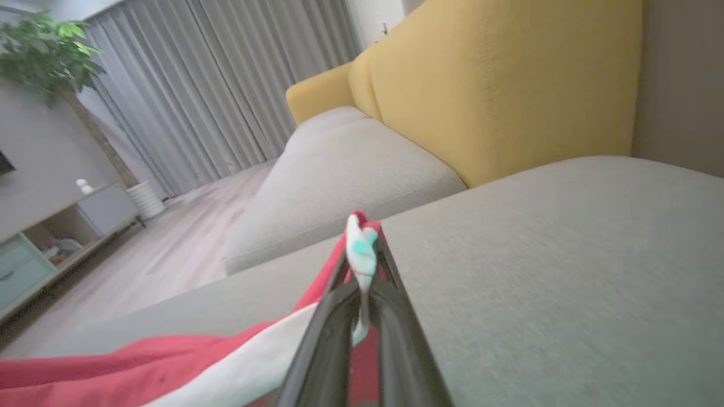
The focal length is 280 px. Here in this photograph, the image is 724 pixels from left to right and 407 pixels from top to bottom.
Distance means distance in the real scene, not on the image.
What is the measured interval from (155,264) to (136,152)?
2.43m

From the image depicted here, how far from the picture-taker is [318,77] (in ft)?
8.33

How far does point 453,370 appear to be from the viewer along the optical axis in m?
0.19

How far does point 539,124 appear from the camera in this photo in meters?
0.47

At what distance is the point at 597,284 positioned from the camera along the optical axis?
208 mm

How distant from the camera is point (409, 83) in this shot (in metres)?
0.80

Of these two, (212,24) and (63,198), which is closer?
(63,198)

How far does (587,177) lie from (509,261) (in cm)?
20.0

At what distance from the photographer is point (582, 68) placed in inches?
17.26

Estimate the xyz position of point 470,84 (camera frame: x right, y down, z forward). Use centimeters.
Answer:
(19.0, -24.9, 48.5)

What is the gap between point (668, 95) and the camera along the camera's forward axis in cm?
44.0

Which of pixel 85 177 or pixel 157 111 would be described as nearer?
pixel 85 177

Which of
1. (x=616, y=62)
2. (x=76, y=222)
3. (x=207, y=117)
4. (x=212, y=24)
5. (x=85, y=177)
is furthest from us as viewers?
(x=207, y=117)

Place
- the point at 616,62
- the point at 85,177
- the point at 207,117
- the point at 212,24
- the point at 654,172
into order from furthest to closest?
the point at 207,117, the point at 212,24, the point at 85,177, the point at 616,62, the point at 654,172

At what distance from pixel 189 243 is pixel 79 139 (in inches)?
79.39

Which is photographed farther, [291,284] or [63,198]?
[63,198]

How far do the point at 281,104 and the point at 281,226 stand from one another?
3193mm

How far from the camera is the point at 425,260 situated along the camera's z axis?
29.2cm

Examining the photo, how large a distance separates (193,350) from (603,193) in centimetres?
44.6

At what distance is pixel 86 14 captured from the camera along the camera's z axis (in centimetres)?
262.7

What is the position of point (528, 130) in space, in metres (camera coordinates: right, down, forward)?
(0.287, -0.166, 0.480)

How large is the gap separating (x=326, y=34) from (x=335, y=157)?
9.645 ft

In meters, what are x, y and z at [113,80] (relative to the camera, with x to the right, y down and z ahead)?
(-2.761, -1.619, 2.963)
